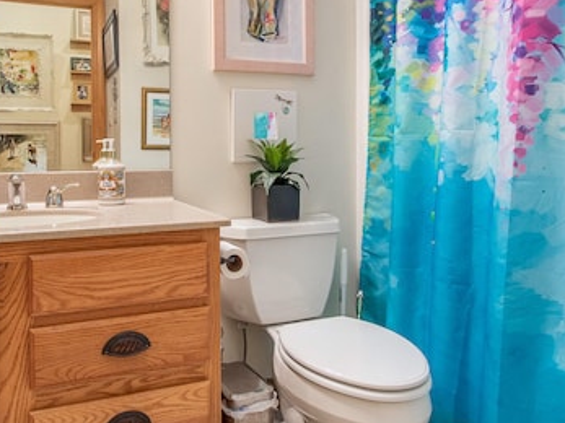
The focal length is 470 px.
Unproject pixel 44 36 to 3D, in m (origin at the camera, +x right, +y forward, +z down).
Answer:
(-0.75, 1.38, -0.55)

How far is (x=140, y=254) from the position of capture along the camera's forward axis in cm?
105

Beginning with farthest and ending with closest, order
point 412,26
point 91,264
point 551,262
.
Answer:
point 412,26 > point 551,262 > point 91,264

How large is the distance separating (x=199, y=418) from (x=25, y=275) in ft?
1.72

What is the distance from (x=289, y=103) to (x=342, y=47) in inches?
13.4

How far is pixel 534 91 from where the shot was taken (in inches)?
47.2

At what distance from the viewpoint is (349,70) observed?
1860 millimetres

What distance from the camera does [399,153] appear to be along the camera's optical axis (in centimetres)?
161

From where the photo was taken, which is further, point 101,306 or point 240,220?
point 240,220

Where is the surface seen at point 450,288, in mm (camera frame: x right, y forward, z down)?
(491, 1494, 221)

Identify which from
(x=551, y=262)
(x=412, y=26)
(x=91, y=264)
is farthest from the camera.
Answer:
(x=412, y=26)

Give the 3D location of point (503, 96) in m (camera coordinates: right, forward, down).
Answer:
(0.57, 1.27, -0.31)

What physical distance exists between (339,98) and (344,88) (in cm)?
5

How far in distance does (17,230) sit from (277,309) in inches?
34.2

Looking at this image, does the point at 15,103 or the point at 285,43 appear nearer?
the point at 15,103

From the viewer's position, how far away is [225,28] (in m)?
1.58

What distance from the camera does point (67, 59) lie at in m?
1.41

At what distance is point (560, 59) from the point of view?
1165 mm

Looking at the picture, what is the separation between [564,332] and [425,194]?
0.53 meters

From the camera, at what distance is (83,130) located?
1.46m

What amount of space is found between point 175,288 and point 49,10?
0.99 metres

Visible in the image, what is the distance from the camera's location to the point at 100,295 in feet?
3.33

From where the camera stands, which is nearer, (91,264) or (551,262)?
(91,264)
